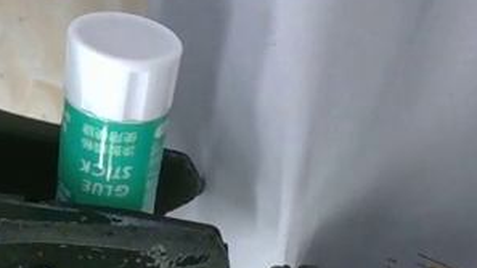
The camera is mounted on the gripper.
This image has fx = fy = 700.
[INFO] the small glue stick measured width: 18 mm
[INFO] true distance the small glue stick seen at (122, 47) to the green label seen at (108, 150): 19 mm
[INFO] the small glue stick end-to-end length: 35 mm
